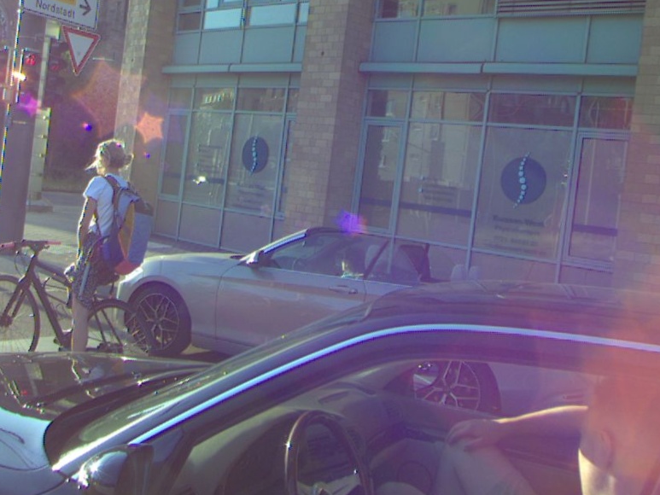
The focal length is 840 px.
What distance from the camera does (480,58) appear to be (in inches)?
542

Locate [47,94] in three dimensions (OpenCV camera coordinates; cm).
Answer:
(-776, -404, 2214)

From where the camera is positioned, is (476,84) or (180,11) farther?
(180,11)

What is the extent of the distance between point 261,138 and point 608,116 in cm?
622

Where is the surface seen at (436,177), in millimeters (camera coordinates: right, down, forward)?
(1717, -1112, 14230)

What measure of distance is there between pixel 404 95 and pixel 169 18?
5.96m

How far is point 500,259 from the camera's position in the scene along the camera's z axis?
13.5m

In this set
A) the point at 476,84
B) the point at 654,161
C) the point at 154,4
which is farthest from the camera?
the point at 154,4

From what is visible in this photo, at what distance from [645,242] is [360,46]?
18.4 ft

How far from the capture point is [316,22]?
14.7 meters

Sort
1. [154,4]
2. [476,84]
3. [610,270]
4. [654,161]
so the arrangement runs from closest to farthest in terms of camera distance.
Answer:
[654,161] < [610,270] < [476,84] < [154,4]

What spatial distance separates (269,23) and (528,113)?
21.8ft

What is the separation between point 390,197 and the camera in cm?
1465

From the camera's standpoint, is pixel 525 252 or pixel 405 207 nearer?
pixel 525 252

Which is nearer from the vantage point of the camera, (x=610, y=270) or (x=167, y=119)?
(x=610, y=270)

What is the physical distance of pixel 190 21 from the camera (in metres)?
18.8

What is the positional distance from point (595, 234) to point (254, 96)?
837cm

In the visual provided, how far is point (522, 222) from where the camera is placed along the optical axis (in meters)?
13.4

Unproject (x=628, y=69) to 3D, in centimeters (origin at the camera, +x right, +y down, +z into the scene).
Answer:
(409, -240, 1232)

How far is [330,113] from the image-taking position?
47.3 feet

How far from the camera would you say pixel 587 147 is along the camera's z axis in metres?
12.9

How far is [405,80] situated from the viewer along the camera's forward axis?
47.6ft

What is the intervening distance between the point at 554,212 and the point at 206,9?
28.4 feet
